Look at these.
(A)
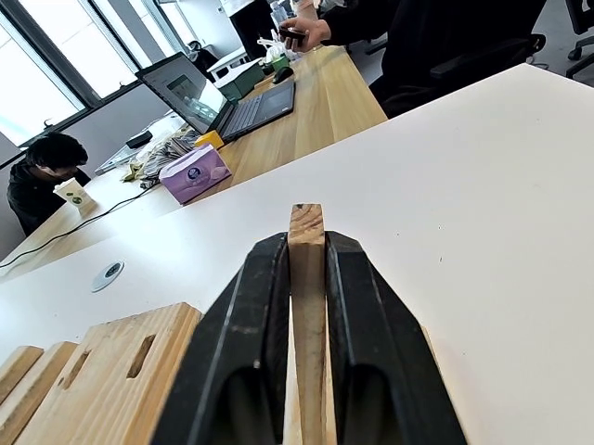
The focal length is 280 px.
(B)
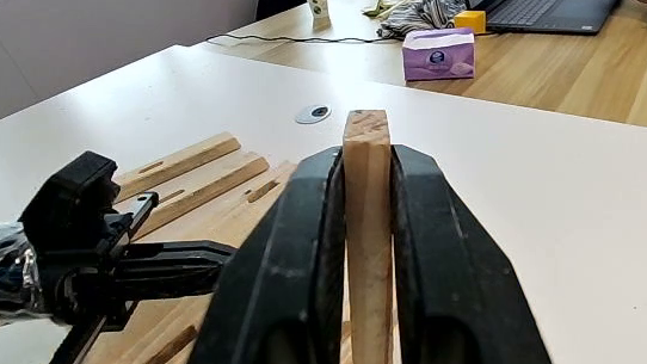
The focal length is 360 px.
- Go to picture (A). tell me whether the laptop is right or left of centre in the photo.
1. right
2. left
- 2
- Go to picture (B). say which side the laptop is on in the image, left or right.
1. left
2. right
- 2
